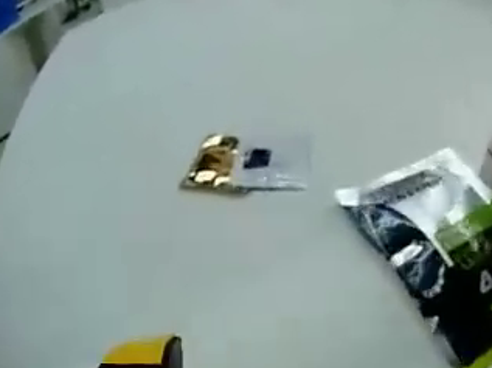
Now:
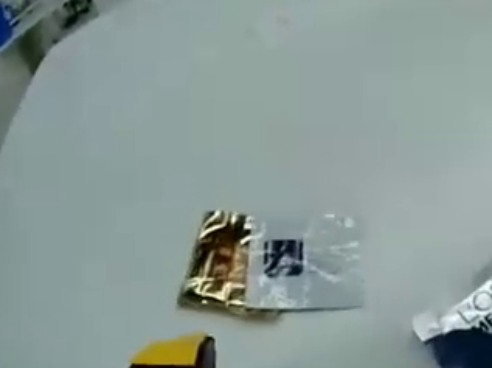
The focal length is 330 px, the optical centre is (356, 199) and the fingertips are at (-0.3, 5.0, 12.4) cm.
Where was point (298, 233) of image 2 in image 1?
[269, 146]
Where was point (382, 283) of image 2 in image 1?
[323, 176]
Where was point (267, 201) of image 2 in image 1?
[250, 128]
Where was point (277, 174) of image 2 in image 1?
[258, 115]
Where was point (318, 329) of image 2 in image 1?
[275, 200]
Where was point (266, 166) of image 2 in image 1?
[251, 111]
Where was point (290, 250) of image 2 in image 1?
[262, 155]
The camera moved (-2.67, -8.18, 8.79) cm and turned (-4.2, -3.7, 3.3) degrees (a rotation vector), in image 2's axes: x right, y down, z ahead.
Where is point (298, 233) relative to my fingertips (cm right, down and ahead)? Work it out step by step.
In image 1: (269, 146)
Lens distortion: small
Corrected for the turn = (269, 146) rotated by (4.2, 3.7, -3.3) degrees = (287, 126)
Disparity in y = 126 - 233 = -107 px
Pixels from centre = 126 - 199 = -73 px
Depth = (focal length × move down - pixels from centre × move ahead) / disparity = (330 × (-8.18) - (-73) × 8.79) / (-107) = (-2699.4 - (-641.67)) / (-107) = -2057.73 / (-107) = 19.2 cm
Right of the camera = (x - centre x) × depth / focal length = (298 - 356) × 19.2 / 330 = -3.4 cm
Down from the camera = (y - centre y) × depth / focal length = (233 - 199) × 19.2 / 330 = 2.0 cm
From the fingertips = (right, down, depth) - fingertips = (-3.4, 2.0, 19.2) - (-0.3, 5.0, 12.4) = (-3.1, -3.0, 6.8) cm
Would the fingertips close on that exact spot? no
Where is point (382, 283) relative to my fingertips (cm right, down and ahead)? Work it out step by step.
In image 1: (323, 176)
Lens distortion: small
Corrected for the turn = (323, 176) rotated by (4.2, 3.7, -3.3) degrees = (342, 153)
Disparity in y = 153 - 283 = -130 px
Pixels from centre = 153 - 199 = -46 px
Depth = (focal length × move down - pixels from centre × move ahead) / disparity = (330 × (-8.18) - (-46) × 8.79) / (-130) = (-2699.4 - (-404.34)) / (-130) = -2295.06 / (-130) = 17.7 cm
Right of the camera = (x - centre x) × depth / focal length = (382 - 356) × 17.7 / 330 = 1.4 cm
Down from the camera = (y - centre y) × depth / focal length = (283 - 199) × 17.7 / 330 = 4.5 cm
From the fingertips = (right, down, depth) - fingertips = (1.4, 4.5, 17.7) - (-0.3, 5.0, 12.4) = (1.7, -0.5, 5.3) cm
Would the fingertips close on that exact spot? no
